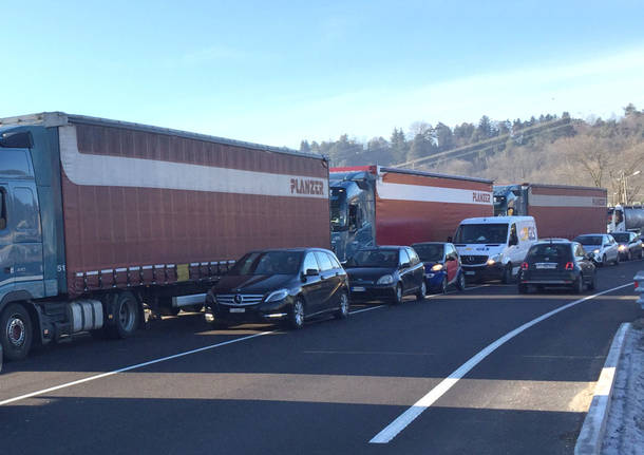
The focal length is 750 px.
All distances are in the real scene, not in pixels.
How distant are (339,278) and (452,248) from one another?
901cm

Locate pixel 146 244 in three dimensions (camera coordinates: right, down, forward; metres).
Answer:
(-3.43, 0.33, 14.74)

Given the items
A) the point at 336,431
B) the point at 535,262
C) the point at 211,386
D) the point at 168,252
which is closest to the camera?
the point at 336,431

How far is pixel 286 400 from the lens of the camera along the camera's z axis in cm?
830

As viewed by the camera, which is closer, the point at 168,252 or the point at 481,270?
the point at 168,252

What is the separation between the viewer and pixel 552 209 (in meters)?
40.3

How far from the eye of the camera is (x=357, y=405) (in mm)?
7992

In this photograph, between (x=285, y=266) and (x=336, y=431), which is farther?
(x=285, y=266)

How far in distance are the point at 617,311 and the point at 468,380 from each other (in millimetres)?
9368

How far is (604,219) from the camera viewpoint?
49.5 m

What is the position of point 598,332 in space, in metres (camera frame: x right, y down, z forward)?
(5.07, 1.92, 13.87)

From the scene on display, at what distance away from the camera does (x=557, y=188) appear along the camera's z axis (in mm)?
40969

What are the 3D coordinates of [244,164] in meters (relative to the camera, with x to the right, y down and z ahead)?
(-1.87, -1.53, 18.23)

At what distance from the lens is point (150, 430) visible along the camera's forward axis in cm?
704

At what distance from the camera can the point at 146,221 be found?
14.8m

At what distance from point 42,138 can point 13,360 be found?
368cm

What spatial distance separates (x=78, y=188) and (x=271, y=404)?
22.3 ft

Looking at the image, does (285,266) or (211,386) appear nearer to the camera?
(211,386)

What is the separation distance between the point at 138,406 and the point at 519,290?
16866mm

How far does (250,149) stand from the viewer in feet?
60.8

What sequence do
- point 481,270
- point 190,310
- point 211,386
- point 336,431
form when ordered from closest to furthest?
point 336,431
point 211,386
point 190,310
point 481,270

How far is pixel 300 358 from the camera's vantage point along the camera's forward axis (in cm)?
1126

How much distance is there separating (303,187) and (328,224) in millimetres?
1933
